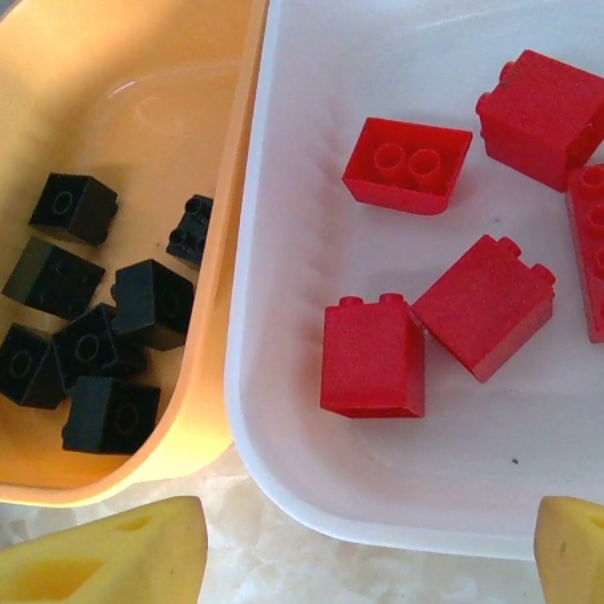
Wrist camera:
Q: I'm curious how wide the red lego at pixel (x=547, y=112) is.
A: 0.046 m
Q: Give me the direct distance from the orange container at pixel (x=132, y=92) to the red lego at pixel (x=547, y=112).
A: 0.240 m
